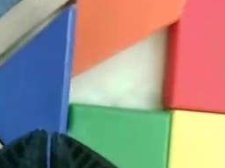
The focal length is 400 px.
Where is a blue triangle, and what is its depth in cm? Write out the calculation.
Position in the image: (30, 85)
Opposite edges: (17, 49), (68, 110)
Size in pixels = √((68 - 17)² + (110 - 49)²) = 80 px
Actual size ≈ 2.7 cm
Depth = focal length · actual size / size in pixels = 400 · 2.7 / 80 = 13.5 cm
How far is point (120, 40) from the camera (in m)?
0.14
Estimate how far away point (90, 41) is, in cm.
14.3
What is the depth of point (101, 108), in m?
0.14
